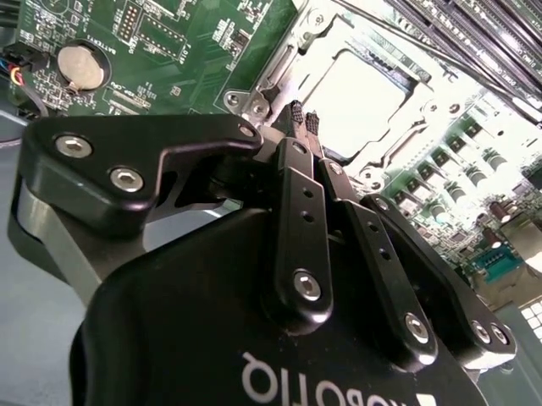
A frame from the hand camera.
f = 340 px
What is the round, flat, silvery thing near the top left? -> A coin cell battery
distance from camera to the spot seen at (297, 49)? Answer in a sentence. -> The depth is 14.5 cm.
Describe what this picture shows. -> A black robotic gripper reaches over a green computer motherboard, with its fingertips near the brightly lit processor socket.
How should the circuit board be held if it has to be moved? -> Gently, by its edges
